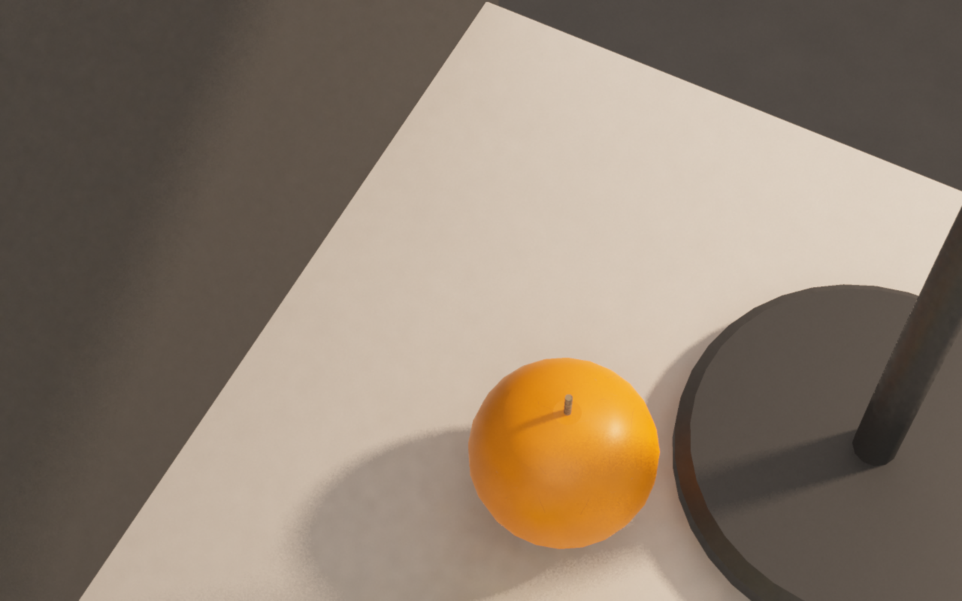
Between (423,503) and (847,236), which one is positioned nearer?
(423,503)

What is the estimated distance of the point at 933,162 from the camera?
1.559 metres

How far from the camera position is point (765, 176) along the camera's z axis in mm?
659

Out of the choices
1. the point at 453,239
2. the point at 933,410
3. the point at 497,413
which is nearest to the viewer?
the point at 497,413

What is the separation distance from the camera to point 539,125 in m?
0.671

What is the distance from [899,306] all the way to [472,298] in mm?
158

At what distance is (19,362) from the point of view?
1.507 feet

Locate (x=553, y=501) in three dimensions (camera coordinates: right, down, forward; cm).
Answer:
(2.3, 6.5, 53.4)

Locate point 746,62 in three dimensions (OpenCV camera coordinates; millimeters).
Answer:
(259, -232, 1620)

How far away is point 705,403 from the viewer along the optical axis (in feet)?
1.924

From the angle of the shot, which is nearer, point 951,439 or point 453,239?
point 951,439

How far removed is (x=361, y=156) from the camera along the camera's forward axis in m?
0.643

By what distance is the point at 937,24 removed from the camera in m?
1.646

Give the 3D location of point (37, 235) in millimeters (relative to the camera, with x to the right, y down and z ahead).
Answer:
(-118, -17, 440)

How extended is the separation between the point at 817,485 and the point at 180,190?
237mm

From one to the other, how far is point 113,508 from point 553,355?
16.9 centimetres

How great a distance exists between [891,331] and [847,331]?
0.016m

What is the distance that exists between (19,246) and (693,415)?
252 millimetres

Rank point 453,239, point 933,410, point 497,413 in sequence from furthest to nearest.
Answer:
point 453,239 > point 933,410 > point 497,413

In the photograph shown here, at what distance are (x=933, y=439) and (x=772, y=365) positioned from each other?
0.200ft

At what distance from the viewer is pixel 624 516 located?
546mm

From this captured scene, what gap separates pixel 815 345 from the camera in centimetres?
59.8
